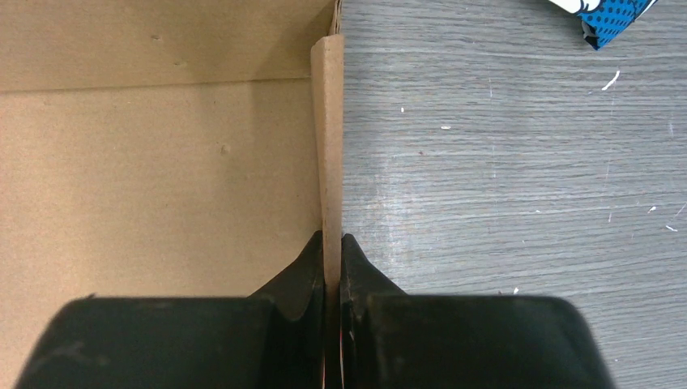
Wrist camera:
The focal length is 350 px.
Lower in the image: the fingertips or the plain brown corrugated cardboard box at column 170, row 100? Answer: The fingertips.
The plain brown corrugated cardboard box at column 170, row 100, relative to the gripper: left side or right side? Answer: Left.
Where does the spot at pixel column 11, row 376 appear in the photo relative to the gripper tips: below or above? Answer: Below.
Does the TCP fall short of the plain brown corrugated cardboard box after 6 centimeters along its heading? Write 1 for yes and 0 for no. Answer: 0
